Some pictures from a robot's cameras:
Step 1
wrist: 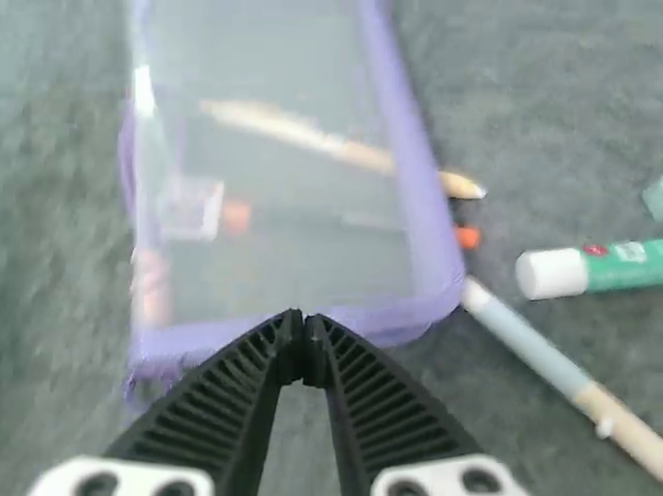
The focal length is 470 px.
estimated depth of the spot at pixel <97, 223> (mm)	222
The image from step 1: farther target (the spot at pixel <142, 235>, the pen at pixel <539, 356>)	spot at pixel <142, 235>
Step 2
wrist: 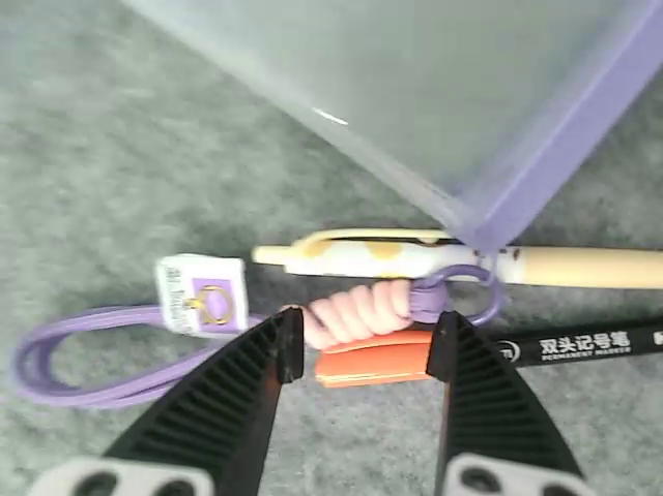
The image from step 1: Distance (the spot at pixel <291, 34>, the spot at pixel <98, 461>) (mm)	231
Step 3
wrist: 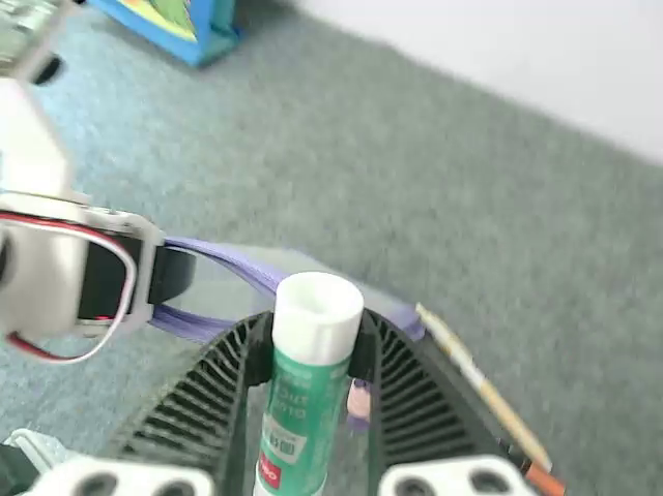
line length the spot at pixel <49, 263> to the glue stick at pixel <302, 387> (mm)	107
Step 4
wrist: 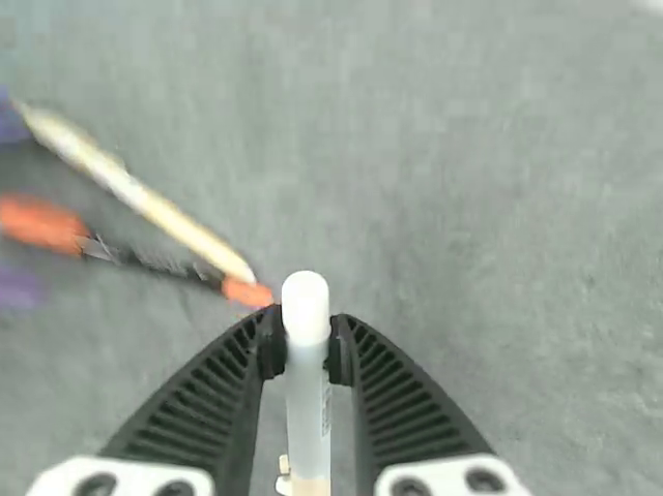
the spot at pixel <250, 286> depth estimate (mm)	258
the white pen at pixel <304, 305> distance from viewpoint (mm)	121
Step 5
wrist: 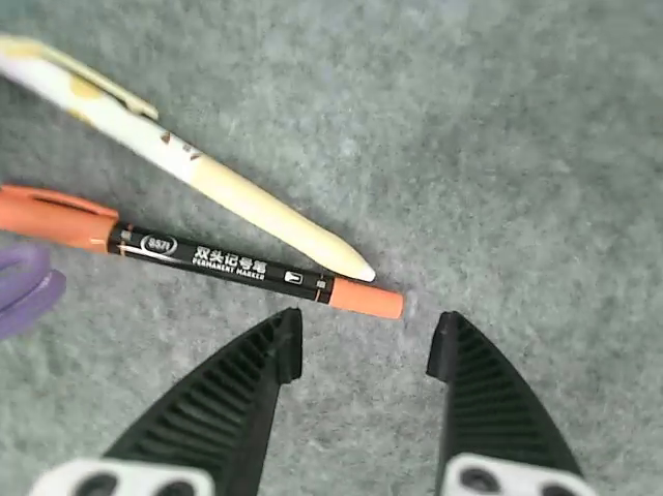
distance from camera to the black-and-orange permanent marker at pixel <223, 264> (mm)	158
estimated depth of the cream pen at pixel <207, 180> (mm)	148
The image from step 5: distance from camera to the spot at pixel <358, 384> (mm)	187
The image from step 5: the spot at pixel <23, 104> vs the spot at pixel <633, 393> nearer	spot at pixel <23, 104>
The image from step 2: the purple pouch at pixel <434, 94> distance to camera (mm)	135
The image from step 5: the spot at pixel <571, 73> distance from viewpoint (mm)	145
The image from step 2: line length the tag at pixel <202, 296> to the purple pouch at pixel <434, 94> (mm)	102
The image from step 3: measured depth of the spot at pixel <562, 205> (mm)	429
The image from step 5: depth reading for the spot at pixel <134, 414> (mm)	193
